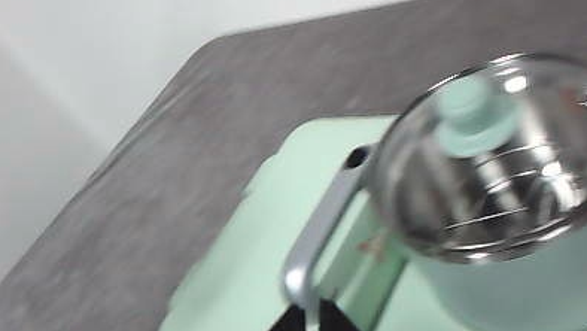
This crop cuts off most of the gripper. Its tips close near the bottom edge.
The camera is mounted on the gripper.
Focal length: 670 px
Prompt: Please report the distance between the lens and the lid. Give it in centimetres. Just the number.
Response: 38.2

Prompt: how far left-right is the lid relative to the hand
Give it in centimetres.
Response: right by 11.8

